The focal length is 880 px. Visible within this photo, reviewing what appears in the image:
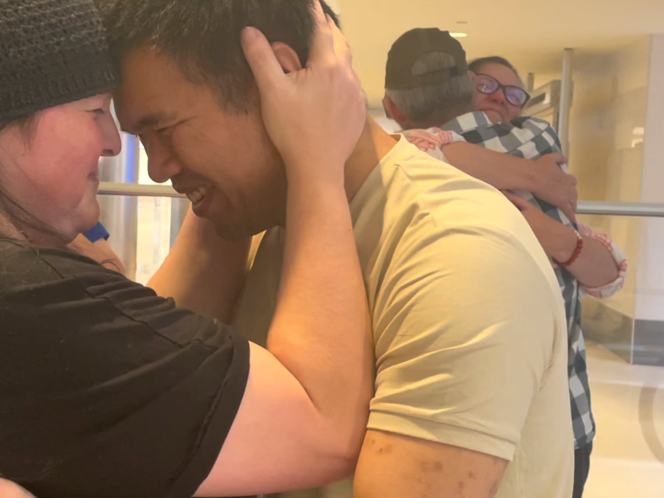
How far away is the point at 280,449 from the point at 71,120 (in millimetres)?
358

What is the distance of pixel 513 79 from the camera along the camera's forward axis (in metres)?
2.30

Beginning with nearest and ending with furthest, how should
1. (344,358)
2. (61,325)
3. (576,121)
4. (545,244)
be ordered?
(61,325), (344,358), (545,244), (576,121)

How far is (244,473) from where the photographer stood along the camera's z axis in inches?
29.4

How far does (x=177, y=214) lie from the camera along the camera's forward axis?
2857 millimetres

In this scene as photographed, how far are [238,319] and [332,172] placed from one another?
1.06ft

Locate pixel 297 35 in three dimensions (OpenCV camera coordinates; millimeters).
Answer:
(-37, -223, 915)

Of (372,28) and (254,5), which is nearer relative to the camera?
(254,5)

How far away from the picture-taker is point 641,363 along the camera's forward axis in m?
2.94

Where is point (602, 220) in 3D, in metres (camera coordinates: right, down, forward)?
(0.92, -0.10, 3.15)

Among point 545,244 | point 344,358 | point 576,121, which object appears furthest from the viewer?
point 576,121

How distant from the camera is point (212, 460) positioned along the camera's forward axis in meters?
0.72

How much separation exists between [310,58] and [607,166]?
187 inches

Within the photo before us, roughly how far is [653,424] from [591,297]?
0.53 meters

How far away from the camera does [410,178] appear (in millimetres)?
935

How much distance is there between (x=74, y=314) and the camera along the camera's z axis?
26.7 inches

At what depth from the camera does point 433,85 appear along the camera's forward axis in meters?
2.17

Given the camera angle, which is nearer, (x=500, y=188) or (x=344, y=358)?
(x=344, y=358)

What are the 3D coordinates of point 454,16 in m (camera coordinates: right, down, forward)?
(0.72, -1.38, 5.32)

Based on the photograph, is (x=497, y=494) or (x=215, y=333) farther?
(x=497, y=494)

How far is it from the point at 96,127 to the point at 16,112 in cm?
10

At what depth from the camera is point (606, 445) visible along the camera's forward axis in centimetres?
295

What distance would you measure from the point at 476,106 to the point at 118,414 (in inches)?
68.8
